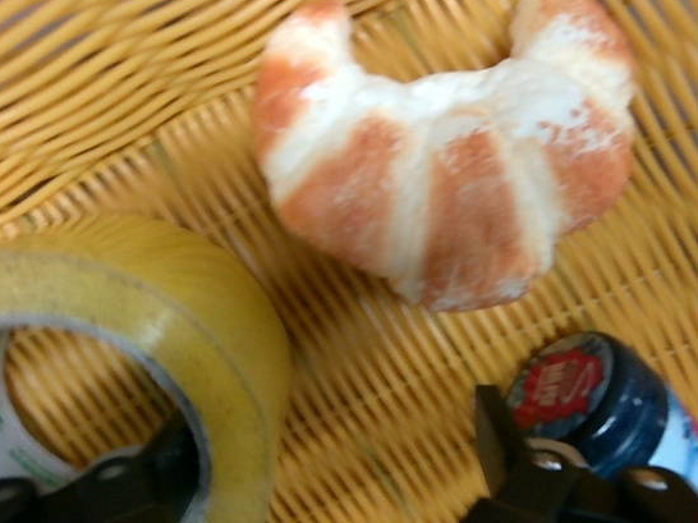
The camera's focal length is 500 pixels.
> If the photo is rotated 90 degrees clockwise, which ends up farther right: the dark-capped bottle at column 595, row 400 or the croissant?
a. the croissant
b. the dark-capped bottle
a.
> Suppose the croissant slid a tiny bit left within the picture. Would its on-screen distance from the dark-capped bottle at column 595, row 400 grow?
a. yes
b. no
a.
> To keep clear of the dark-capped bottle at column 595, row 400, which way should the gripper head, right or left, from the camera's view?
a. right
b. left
b.
